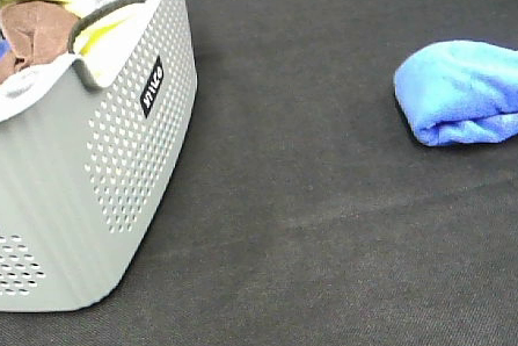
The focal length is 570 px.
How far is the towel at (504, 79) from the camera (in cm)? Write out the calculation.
Real size ≈ 8.0 cm
Endpoints: (503, 48), (508, 137)
Size in the image = √((508 − 503)² + (137 − 48)²) = 89 px
Depth = focal length × real size / size in the image = 570 × 8.0 / 89 = 51.2 cm
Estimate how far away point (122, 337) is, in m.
0.432
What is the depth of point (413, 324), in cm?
41.2
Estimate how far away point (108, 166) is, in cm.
40.4
